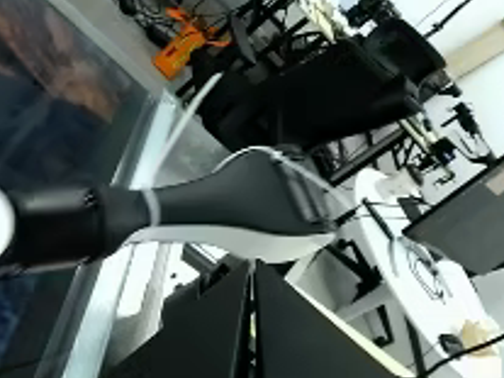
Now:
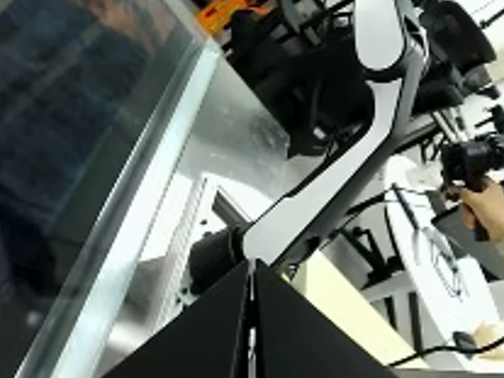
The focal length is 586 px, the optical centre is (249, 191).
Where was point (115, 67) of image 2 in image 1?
[74, 137]
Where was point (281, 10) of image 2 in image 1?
[236, 45]
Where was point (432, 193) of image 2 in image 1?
[405, 201]
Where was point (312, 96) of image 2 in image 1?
[276, 123]
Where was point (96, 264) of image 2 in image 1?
[74, 332]
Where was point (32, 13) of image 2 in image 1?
out of view
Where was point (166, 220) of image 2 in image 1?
[139, 277]
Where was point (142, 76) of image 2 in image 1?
[101, 141]
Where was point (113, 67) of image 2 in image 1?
[71, 137]
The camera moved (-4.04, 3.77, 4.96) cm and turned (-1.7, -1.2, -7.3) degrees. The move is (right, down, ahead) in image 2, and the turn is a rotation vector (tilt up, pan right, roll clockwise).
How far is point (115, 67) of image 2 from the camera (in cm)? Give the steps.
In image 1: (74, 137)
Lens distortion: small
Without the rotation = (74, 137) rotated by (1.7, 1.2, 7.3) degrees = (96, 99)
Shift in y = 99 - 67 = 32 px
Pixels from centre = 99 - 191 = -92 px
Depth = (focal length * move down - pixels from centre * move ahead) / shift = (586 * 3.77 - (-92) * 4.96) / 32 = (2209.22 - (-456.32)) / 32 = 2665.54 / 32 = 83.3 cm
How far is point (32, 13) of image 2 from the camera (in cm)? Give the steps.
In image 1: out of view, so can't triangulate
Depth by eye: about 74.1 cm
